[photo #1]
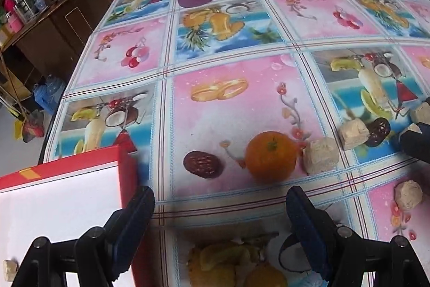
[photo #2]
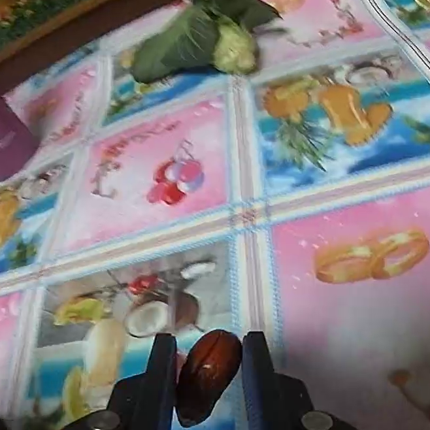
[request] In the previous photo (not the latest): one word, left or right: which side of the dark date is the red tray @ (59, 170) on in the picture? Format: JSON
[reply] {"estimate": "left"}
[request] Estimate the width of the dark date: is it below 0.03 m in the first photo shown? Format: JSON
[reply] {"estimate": true}
